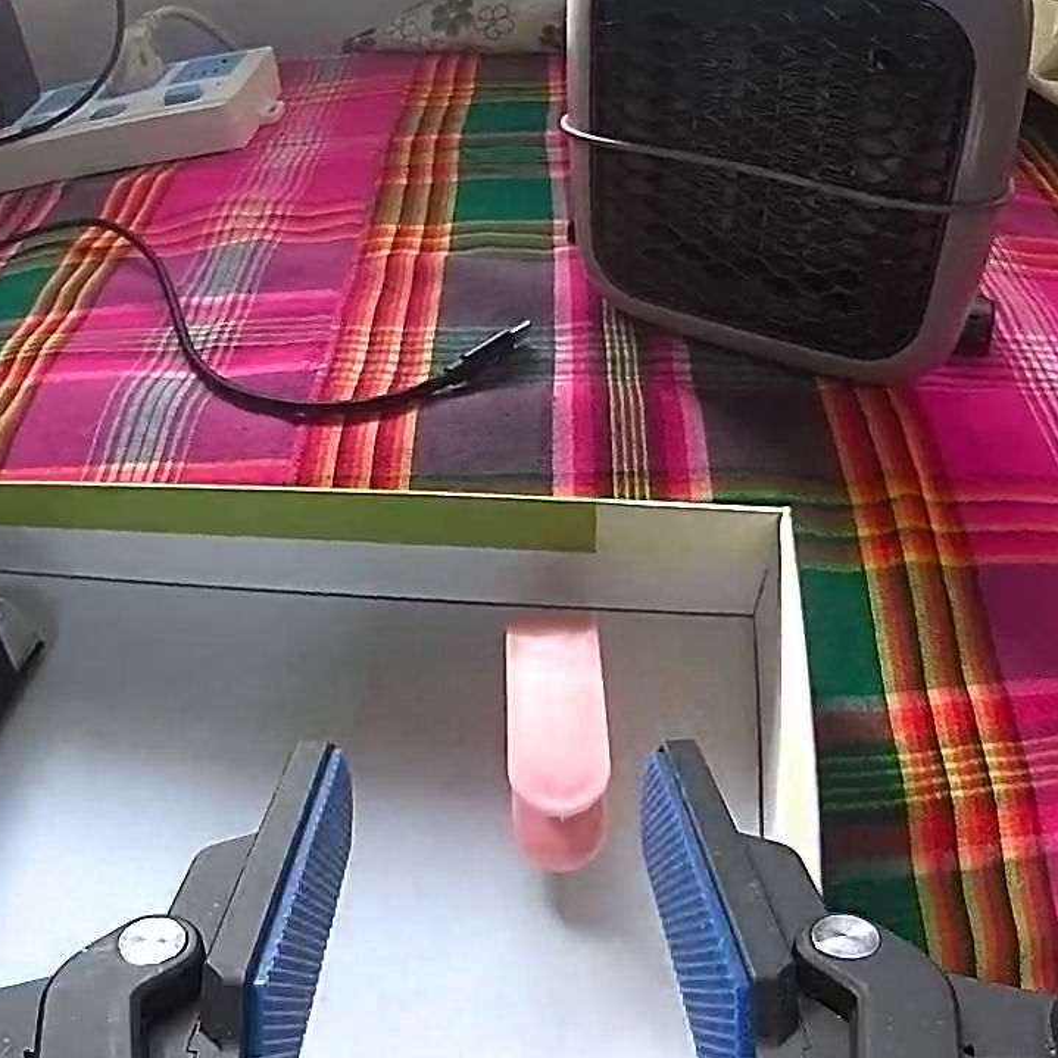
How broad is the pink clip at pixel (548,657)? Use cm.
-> 1.7 cm
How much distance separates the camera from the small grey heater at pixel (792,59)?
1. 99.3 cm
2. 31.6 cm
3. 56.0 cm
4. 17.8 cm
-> 4
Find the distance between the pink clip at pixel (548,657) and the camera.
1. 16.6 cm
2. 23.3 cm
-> 1
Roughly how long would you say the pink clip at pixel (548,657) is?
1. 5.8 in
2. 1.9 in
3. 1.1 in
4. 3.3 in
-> 2
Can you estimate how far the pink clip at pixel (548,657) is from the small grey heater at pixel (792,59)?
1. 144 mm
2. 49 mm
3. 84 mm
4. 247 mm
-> 1
